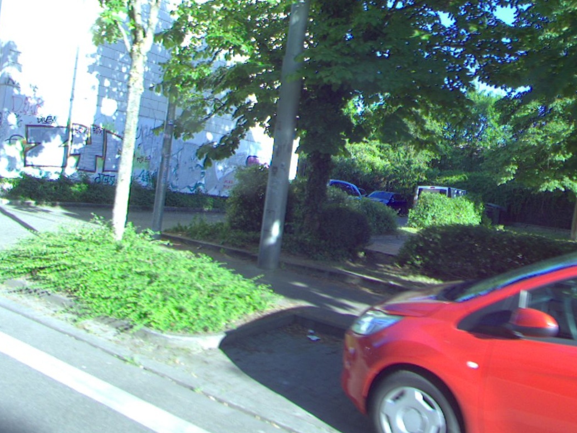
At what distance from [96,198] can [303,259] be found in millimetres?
8446

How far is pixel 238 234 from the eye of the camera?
10.1 metres

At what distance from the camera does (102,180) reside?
620 inches

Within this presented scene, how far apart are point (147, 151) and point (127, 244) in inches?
443

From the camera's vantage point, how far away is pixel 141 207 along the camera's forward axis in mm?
16298

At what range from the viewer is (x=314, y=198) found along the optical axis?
9872 millimetres

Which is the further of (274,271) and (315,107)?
(315,107)

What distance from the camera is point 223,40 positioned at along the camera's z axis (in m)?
8.35

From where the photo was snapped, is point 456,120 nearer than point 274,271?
No

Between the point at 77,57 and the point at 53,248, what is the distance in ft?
32.5

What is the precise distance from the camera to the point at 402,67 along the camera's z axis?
7656mm

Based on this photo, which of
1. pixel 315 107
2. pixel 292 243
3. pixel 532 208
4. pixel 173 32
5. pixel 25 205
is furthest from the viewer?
pixel 532 208

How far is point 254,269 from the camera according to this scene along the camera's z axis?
26.9 feet

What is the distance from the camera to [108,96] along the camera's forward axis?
15522 mm

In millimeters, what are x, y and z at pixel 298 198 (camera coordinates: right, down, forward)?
(225, -370, 11585)

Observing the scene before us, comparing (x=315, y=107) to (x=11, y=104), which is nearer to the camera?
(x=315, y=107)

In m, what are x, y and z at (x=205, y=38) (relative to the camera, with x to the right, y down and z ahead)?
(-1.29, -2.69, 8.55)

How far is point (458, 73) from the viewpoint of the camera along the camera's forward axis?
8.37 metres

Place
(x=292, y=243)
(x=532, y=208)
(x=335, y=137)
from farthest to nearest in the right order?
(x=532, y=208) → (x=292, y=243) → (x=335, y=137)

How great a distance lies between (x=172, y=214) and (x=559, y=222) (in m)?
26.3

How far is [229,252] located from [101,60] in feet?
28.3

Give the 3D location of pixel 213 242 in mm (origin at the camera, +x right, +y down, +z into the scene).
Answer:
(-1289, 422, 9619)

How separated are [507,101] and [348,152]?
17.7 meters
